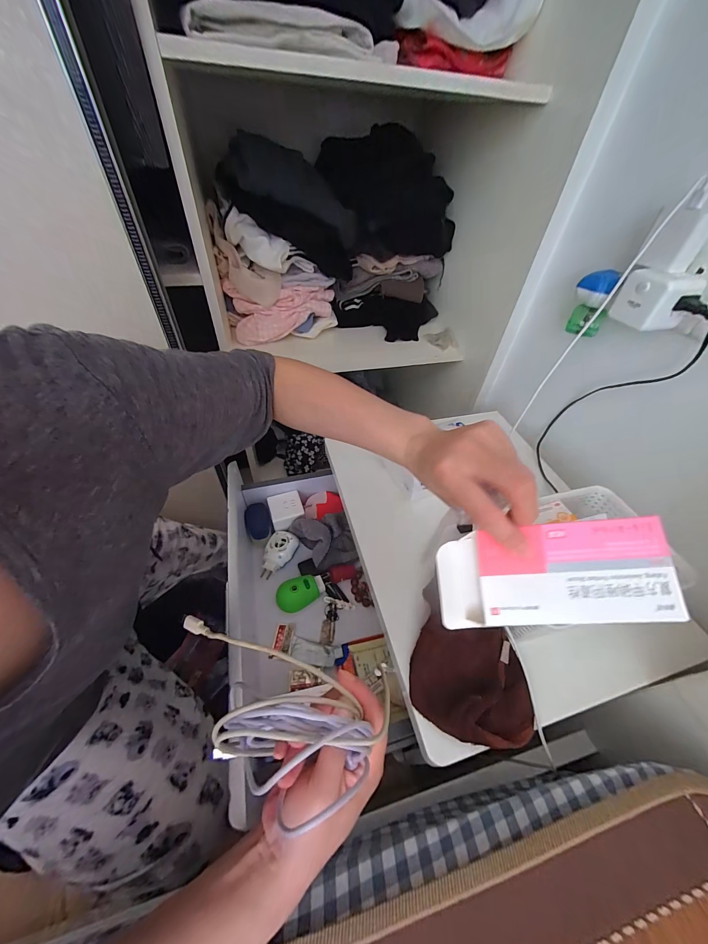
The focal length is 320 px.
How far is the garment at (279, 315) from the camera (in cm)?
74.3
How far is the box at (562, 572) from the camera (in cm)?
23.7
